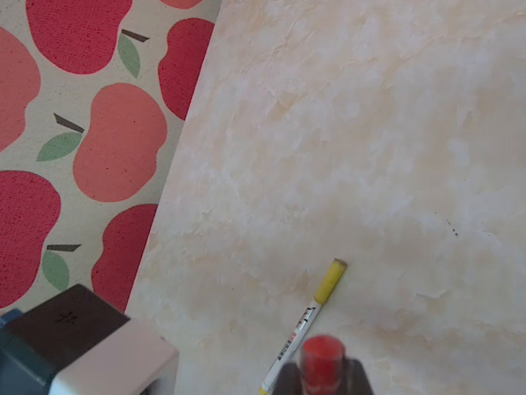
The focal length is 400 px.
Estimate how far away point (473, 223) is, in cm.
29.4
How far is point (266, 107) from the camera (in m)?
0.528
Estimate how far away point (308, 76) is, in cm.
48.5
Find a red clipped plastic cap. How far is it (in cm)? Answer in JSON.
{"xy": [323, 351], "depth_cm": 8.8}
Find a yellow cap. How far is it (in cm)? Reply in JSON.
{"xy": [335, 272], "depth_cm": 35.7}
